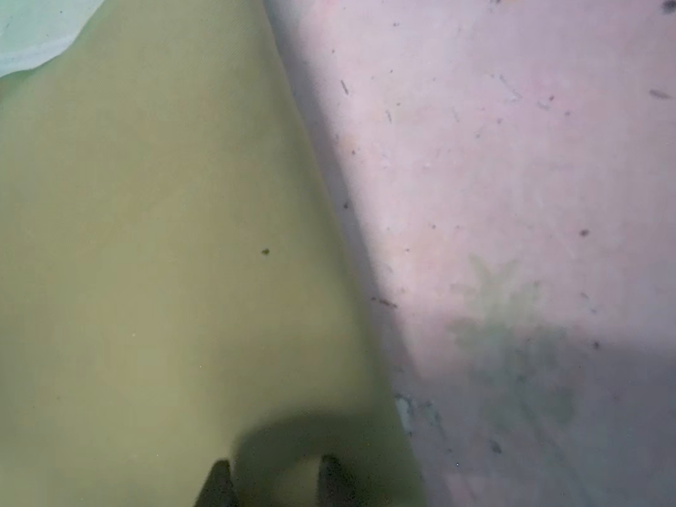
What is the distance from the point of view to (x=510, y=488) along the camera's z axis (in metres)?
0.10

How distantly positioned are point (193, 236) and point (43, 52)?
0.497ft

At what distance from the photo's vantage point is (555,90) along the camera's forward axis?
111mm

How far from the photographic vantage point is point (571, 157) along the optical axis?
0.11m

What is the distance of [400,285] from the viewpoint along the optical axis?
11.1cm

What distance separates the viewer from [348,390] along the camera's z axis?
0.10 metres

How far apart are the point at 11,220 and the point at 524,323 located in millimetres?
152

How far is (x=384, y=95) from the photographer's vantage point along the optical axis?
123mm

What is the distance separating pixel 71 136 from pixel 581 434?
152 mm

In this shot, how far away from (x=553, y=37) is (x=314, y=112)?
61 mm

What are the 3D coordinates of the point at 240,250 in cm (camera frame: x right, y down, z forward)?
(-2.6, -0.1, 11.1)

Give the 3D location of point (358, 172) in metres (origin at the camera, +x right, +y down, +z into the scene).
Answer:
(0.005, -0.021, 0.120)

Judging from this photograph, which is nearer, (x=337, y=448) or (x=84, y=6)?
(x=337, y=448)

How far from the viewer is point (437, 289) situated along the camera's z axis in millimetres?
109

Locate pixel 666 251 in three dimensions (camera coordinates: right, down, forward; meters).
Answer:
(0.064, -0.001, 0.098)

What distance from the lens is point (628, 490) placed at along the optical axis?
0.09m

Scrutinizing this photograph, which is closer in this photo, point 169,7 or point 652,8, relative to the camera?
point 652,8

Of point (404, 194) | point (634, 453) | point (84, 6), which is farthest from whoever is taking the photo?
point (84, 6)

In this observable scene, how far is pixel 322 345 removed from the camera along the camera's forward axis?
4.13 inches

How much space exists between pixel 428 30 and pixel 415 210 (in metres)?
0.05

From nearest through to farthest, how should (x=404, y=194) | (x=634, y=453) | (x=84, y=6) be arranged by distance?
(x=634, y=453), (x=404, y=194), (x=84, y=6)

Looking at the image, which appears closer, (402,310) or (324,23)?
(402,310)

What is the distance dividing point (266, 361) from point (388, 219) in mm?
46
